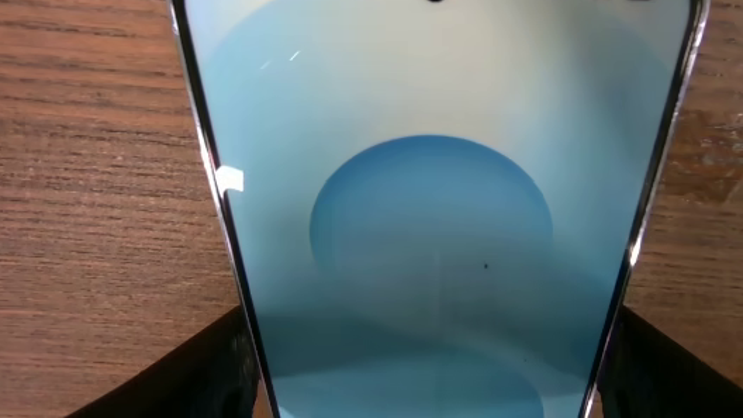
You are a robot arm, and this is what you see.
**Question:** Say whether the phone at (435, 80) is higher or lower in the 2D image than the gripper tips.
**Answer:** higher

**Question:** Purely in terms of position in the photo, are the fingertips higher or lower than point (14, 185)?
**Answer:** lower

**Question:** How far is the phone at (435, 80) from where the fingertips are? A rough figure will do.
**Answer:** 5cm

